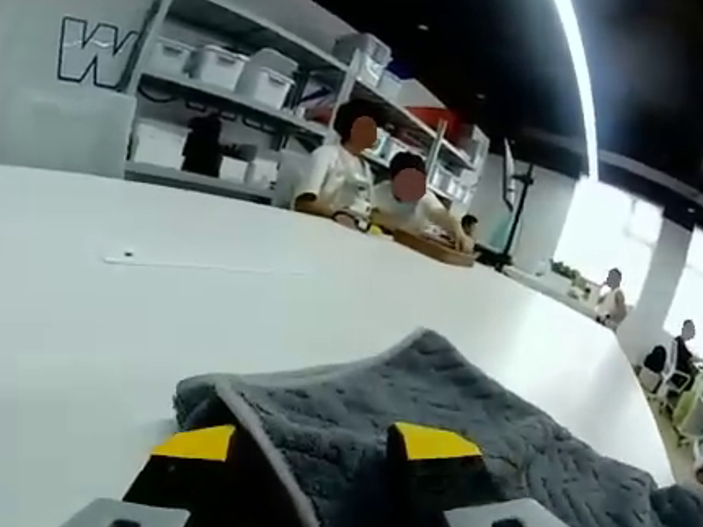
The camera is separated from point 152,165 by 1.70 m.
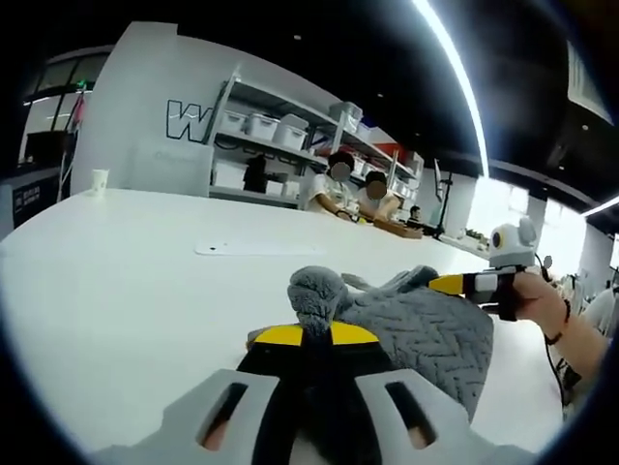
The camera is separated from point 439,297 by 0.19 m.
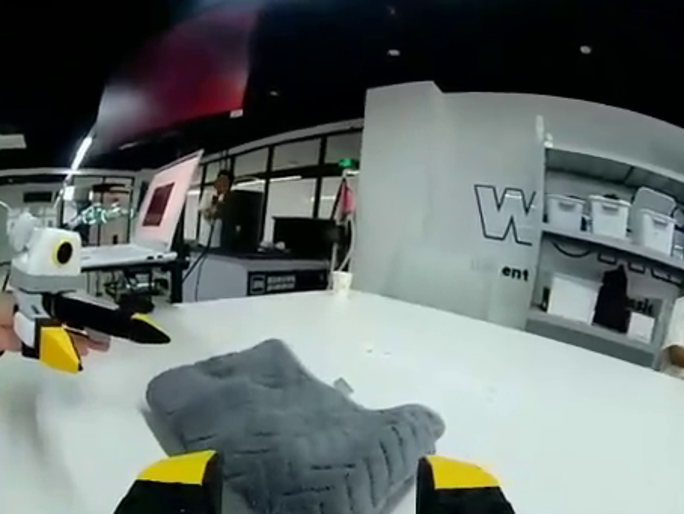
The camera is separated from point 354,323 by 0.73 m.
